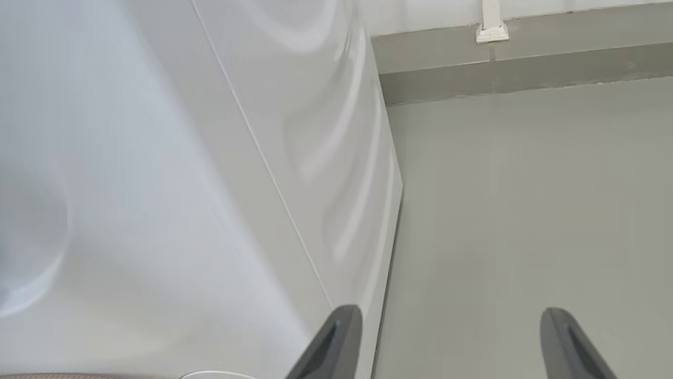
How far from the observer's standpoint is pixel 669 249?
0.468 meters

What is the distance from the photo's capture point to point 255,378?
0.392 metres

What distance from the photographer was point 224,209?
273mm

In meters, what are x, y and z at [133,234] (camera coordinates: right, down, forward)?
(-0.120, 0.029, 0.301)

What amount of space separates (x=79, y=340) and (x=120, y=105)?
0.247 metres

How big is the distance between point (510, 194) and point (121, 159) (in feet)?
1.731

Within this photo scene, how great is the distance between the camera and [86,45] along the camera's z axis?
0.228 meters

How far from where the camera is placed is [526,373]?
41.2 cm

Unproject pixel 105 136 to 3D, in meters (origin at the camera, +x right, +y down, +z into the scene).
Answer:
(-0.113, -0.025, 0.258)

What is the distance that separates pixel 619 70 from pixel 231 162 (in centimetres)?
81.5

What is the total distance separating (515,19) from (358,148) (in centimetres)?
71.8

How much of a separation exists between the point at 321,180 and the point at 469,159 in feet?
1.396

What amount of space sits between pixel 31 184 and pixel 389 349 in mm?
350

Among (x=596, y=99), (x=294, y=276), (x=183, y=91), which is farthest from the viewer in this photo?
(x=596, y=99)

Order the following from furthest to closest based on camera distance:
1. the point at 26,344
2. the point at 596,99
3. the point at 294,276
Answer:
the point at 596,99
the point at 26,344
the point at 294,276

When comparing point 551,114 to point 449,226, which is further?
point 551,114

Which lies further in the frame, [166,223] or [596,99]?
[596,99]

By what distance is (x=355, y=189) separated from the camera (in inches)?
18.64

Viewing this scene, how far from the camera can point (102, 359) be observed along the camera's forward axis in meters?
0.411

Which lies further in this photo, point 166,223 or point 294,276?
point 294,276

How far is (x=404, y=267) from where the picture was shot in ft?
1.926

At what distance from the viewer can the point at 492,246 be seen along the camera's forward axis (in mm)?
568

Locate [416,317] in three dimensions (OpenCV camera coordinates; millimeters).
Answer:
(93, 152, 515)
